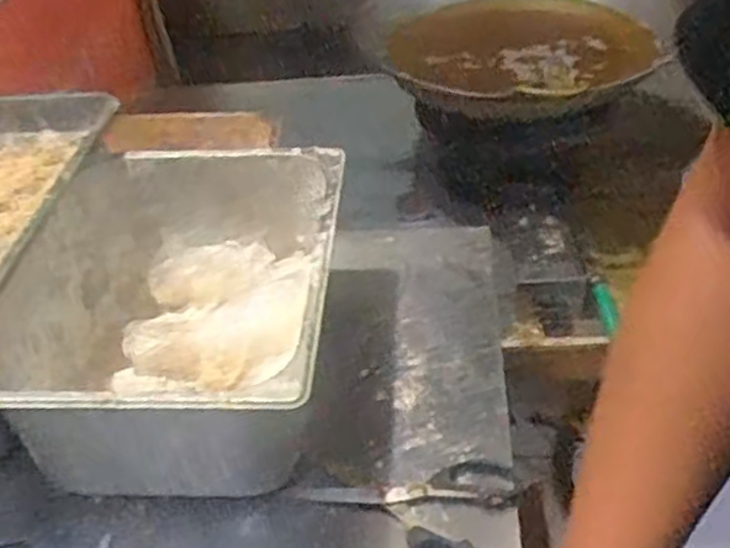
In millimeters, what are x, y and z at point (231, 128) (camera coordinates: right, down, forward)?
(-212, -229, 1309)

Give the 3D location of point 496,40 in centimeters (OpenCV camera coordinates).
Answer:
(20.3, -36.0, 127.6)

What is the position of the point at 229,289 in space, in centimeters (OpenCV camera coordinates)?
(-13.2, 1.5, 81.2)

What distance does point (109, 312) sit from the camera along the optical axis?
2.609 ft

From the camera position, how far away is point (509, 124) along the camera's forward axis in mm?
1157

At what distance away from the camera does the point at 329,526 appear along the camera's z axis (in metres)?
0.62

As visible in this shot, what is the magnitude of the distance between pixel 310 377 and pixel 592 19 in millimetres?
984

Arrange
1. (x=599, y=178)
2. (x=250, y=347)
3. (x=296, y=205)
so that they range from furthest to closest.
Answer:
(x=599, y=178), (x=296, y=205), (x=250, y=347)

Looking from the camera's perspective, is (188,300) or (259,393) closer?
(259,393)

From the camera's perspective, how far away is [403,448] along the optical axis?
686mm

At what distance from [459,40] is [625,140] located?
0.933 ft

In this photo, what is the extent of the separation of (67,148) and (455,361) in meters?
0.43

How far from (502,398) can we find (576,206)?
56.9 cm

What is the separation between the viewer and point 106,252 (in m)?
0.81

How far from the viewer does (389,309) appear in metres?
0.83

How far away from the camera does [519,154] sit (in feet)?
3.94

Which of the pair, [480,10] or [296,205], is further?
[480,10]

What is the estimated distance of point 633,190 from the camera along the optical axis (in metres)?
1.23

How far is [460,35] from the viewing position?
1.22 m

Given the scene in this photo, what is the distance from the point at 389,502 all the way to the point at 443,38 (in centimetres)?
76.4

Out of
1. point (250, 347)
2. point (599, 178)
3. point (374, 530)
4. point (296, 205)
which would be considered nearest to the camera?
point (374, 530)

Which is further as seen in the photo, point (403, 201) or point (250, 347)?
point (403, 201)

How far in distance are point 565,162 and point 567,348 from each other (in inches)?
12.29
